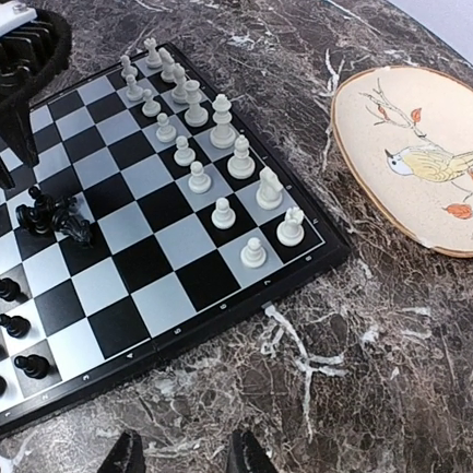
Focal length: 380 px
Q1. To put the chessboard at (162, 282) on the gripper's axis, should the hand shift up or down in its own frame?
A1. Down

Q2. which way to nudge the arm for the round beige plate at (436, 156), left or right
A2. Right

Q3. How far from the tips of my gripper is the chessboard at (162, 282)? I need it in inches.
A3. 5.9 inches

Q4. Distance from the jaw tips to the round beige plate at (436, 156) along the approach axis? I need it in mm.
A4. 206 millimetres

